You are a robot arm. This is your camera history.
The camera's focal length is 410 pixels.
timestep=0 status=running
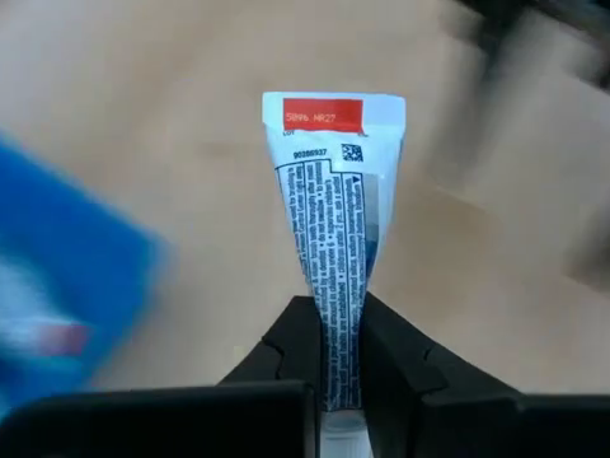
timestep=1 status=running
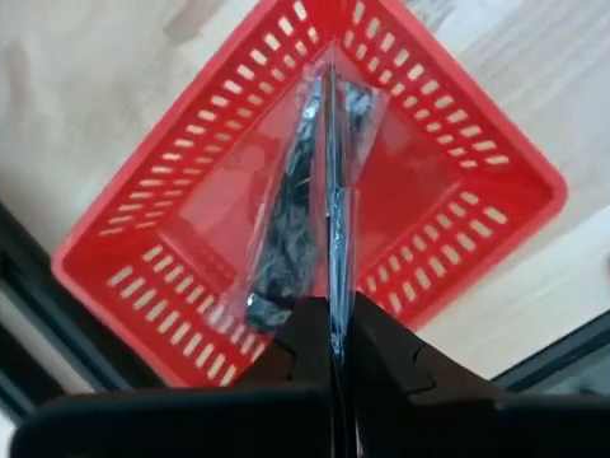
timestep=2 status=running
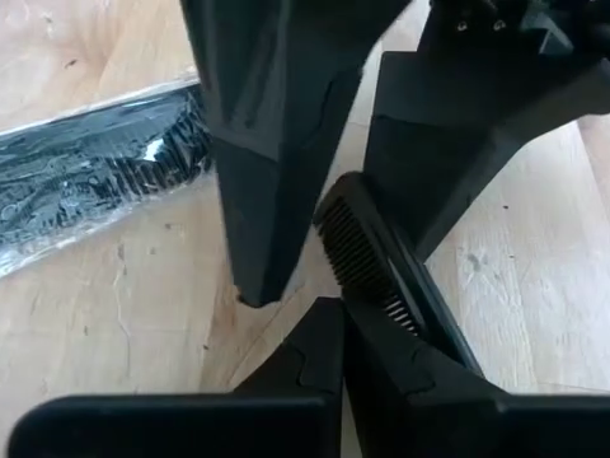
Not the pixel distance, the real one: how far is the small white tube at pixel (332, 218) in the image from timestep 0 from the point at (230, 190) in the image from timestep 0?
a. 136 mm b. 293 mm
a
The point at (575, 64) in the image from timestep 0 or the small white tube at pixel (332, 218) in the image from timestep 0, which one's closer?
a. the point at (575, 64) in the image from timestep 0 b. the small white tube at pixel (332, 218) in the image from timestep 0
b
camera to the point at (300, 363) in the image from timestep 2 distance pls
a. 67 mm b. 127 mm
a
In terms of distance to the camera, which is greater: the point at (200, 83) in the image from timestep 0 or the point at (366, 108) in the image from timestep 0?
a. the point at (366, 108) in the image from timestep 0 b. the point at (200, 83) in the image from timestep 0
b
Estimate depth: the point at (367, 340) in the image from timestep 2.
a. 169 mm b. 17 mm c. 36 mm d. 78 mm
d
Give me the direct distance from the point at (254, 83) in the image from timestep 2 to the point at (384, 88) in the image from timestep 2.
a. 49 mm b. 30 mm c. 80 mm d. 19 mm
a
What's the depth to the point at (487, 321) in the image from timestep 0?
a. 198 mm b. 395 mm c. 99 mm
a
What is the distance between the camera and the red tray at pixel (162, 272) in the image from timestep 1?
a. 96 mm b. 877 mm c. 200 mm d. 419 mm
c
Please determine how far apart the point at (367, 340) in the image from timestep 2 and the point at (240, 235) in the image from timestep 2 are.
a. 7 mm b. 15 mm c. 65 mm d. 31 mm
d
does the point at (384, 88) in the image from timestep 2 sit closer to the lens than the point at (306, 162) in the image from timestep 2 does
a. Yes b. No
b
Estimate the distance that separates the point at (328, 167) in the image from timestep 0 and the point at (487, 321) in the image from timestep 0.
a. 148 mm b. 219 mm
a
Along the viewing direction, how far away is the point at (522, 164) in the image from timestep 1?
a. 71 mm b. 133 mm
b
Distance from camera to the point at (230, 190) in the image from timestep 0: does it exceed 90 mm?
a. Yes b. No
a
